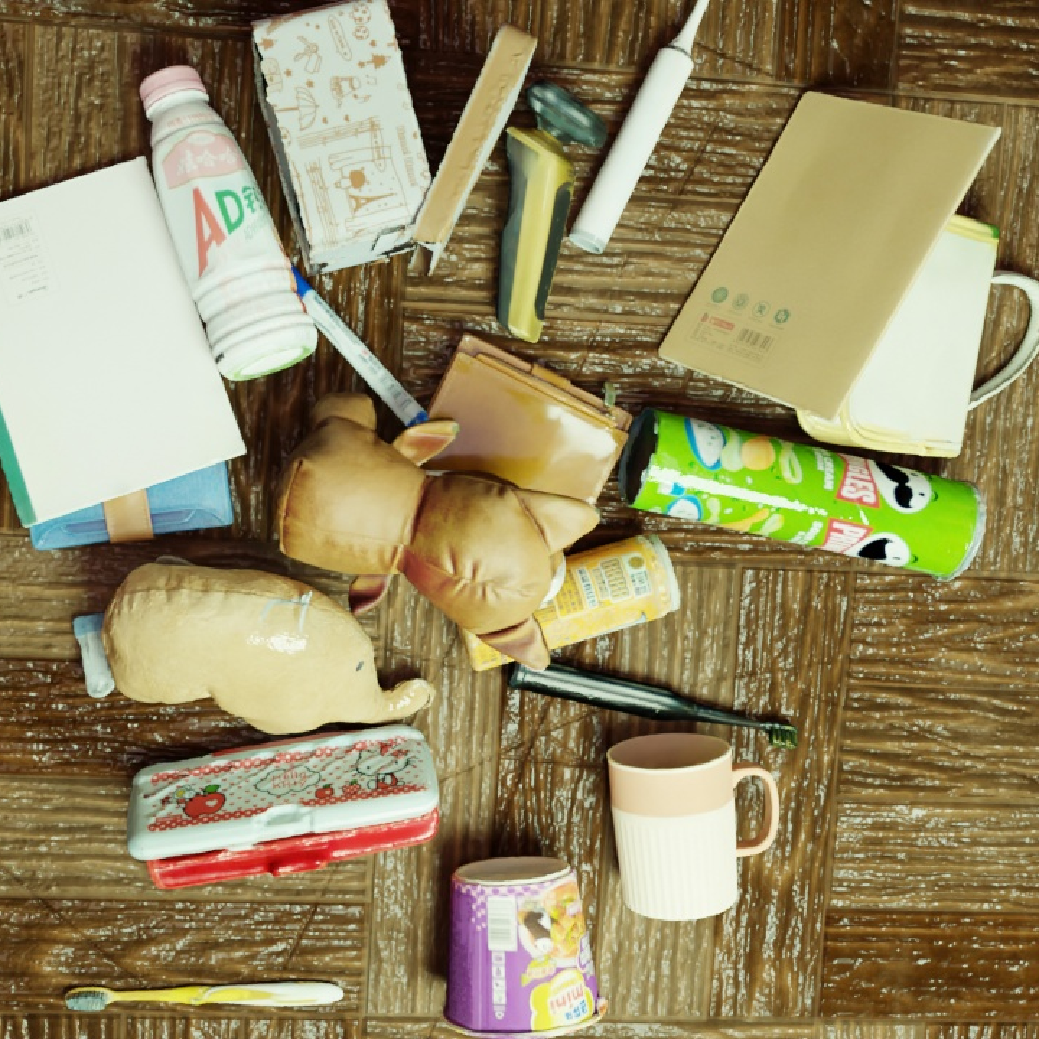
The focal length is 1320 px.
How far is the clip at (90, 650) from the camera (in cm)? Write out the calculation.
Endpoints: (86, 614), (100, 699)
Real span: about 5.7 cm
Span in pixels = sqrt((100 - 86)^2 + (699 - 614)^2) = 86 px
Depth = focal length * real span / span in pixels = 1320 * 5.7 / 86 = 87.5 cm
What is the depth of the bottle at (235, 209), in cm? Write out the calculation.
Endpoints: (158, 70), (279, 371)
Real span: about 20.7 cm
Span in pixels = sqrt((279 - 158)^2 + (371 - 70)^2) = 324 px
Depth = focal length * real span / span in pixels = 1320 * 20.7 / 324 = 84.3 cm
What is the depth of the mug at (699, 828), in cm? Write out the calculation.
Endpoints: (690, 732), (690, 920)
Real span: about 12.8 cm
Span in pixels = 920 - 732 = 188 px
Depth = focal length * real span / span in pixels = 1320 * 12.8 / 188 = 89.9 cm
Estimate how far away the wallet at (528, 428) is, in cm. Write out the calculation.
Endpoints: (434, 392), (612, 471)
Real span: about 13.2 cm
Span in pixels = sqrt((612 - 434)^2 + (471 - 392)^2) = 195 px
Depth = focal length * real span / span in pixels = 1320 * 13.2 / 195 = 89.4 cm
